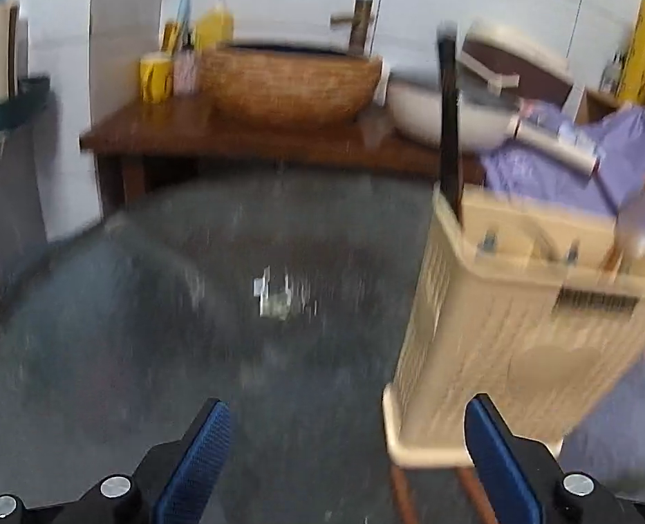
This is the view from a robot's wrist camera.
1. Is pixel (538, 115) in front of pixel (20, 462), as seen from the camera? Answer yes or no.
no
2. Which one is closer to the lens, pixel (32, 478) or pixel (79, 142), in this image? Reply in plain English.
Pixel (32, 478) is nearer.
3. Compute the depth of pixel (225, 102) in camera coordinates. [centimeters] Reply in plain English.
Close to 77.5cm.
4. Please verify whether the lens is less than 10cm from pixel (38, 497). Answer yes or no.
no
5. Work out how far pixel (370, 48) is from the camera's viewpoint. [centimeters] Reply in plain English.
Close to 106.3cm.
6. what is distance between pixel (370, 48) and pixel (38, 497)
[centimeters] Reply in plain English.
The distance is about 118.0cm.
